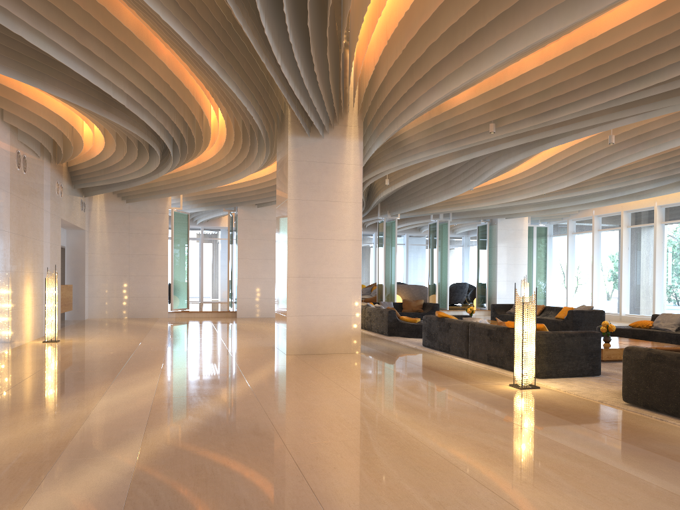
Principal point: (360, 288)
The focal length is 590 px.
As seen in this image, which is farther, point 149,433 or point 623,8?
point 623,8

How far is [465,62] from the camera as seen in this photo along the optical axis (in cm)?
677

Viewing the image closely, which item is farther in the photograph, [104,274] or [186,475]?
[104,274]

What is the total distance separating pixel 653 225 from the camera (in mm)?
17638

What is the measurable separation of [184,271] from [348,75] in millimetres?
11918

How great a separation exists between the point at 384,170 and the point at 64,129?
6.12m

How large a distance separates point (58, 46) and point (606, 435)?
21.4 feet

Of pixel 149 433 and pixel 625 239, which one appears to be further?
pixel 625 239

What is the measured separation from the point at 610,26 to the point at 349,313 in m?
5.52

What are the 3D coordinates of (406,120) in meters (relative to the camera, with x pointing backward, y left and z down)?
(-8.49, -0.66, -2.43)

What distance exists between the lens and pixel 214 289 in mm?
25916

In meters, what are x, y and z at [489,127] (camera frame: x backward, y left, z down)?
(-9.06, -1.99, -2.49)

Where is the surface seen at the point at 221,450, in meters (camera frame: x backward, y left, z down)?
(-4.12, 0.97, 1.13)

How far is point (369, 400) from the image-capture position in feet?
19.4

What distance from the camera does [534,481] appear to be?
354cm

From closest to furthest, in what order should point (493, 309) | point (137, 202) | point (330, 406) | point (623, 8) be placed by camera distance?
1. point (330, 406)
2. point (623, 8)
3. point (493, 309)
4. point (137, 202)

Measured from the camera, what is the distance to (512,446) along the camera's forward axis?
430 cm

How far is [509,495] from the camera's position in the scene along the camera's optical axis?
10.9ft

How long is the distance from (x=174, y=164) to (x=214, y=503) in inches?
417

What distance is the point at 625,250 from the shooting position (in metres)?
18.6

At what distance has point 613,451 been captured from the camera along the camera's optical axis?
4.19m

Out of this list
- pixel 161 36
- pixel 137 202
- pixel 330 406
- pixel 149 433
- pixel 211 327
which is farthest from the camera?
pixel 137 202

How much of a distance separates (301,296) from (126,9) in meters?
4.72
